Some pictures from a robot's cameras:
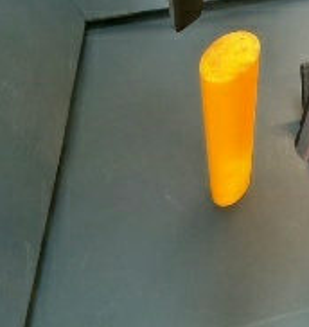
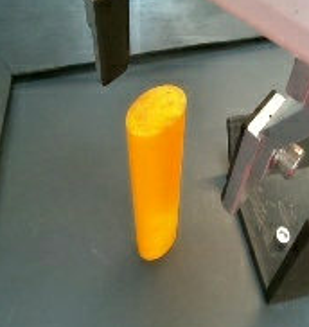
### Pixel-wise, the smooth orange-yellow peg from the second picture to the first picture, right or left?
right

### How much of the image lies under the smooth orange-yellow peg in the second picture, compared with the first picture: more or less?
less

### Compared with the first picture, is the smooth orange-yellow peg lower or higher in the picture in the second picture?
lower

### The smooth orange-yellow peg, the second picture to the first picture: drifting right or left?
right

